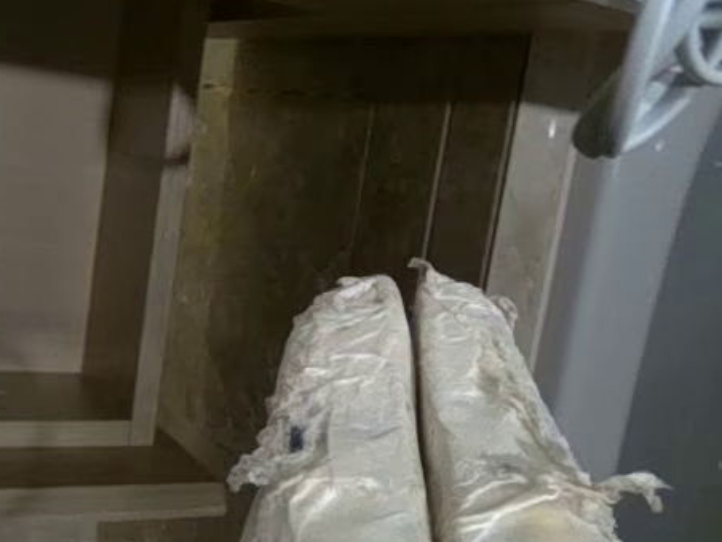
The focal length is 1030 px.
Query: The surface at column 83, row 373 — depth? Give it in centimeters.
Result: Approximately 78.9cm.
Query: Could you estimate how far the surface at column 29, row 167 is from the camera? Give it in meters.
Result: About 0.742m from the camera.
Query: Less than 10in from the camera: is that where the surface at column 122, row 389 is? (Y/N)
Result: N
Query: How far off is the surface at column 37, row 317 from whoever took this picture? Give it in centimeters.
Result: I'd say 77.0cm.
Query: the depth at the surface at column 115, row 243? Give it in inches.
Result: It's 29.7in away.
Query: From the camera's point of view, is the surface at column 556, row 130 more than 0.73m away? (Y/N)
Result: N
